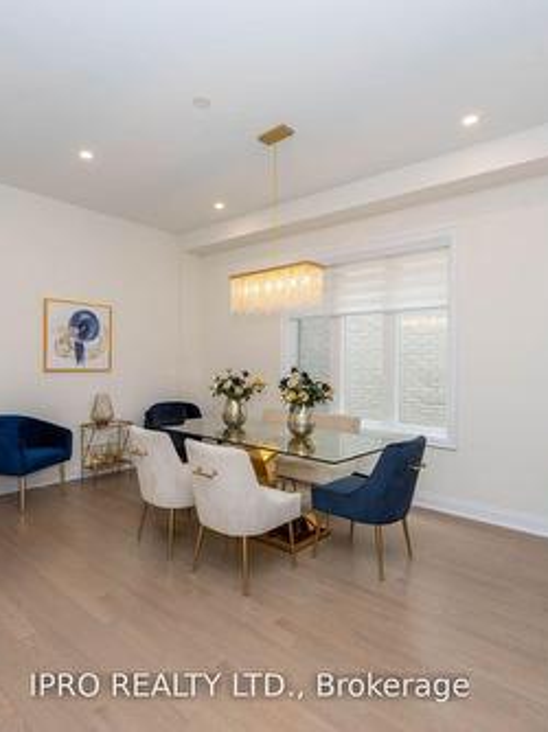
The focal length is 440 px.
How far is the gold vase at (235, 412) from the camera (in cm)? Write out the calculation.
Opposite edges: (230, 397), (230, 430)
True size ≈ 28.2 cm
Apparent size = 430 - 397 = 33 px
Distance = focal length × true size / apparent size = 440 × 28.2 / 33 = 376.0 cm
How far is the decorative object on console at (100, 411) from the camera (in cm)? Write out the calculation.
Opposite edges: (102, 392), (102, 427)
True size ≈ 37.9 cm
Apparent size = 427 - 392 = 35 px
Distance = focal length × true size / apparent size = 440 × 37.9 / 35 = 476.5 cm
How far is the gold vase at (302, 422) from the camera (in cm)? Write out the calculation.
Opposite edges: (300, 404), (300, 440)
True size ≈ 27.9 cm
Apparent size = 440 - 404 = 36 px
Distance = focal length × true size / apparent size = 440 × 27.9 / 36 = 341.0 cm
